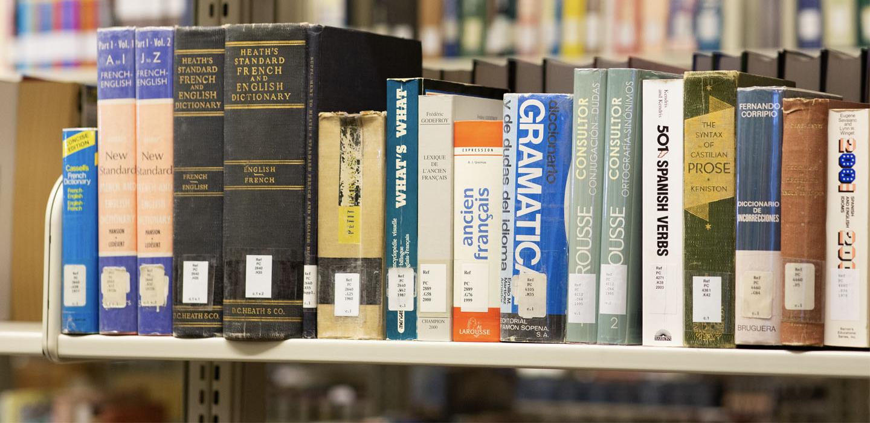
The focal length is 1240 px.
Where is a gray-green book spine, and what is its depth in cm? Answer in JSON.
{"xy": [621, 207], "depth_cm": 95.2}
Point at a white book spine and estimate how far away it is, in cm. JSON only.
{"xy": [662, 213], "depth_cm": 94.5}
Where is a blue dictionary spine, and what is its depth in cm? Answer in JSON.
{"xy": [118, 181], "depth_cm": 103.1}
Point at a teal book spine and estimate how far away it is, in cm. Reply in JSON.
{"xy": [585, 202], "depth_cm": 95.5}
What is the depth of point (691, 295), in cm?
93.7
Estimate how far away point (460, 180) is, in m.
0.98
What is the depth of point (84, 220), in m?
1.03
